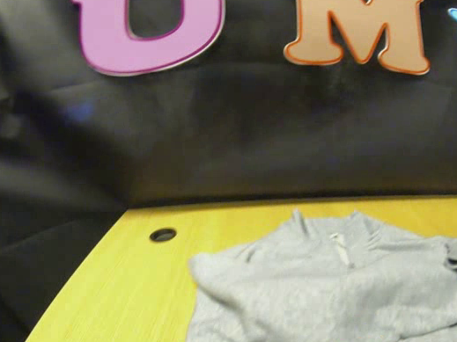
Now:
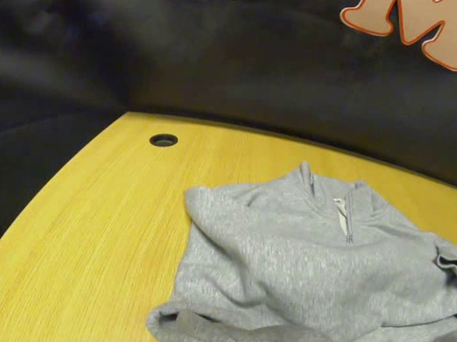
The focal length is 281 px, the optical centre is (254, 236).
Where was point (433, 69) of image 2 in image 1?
[400, 79]
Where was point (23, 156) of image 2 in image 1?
[42, 260]
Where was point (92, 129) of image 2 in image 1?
[100, 229]
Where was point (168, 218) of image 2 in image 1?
[176, 300]
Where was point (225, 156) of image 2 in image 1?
[229, 232]
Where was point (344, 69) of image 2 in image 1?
[312, 114]
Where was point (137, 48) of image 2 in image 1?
[116, 145]
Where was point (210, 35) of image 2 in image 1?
[175, 119]
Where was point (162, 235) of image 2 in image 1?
[173, 320]
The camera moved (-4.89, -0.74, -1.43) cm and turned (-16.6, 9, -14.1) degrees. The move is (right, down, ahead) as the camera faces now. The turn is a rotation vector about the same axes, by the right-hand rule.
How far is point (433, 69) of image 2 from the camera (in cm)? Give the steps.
In image 1: (400, 79)
Lens distortion: too large to triangulate
Depth: about 36.5 cm
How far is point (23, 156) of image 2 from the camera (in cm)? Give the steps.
In image 1: (42, 260)
Lens distortion: too large to triangulate
Depth: about 41.0 cm
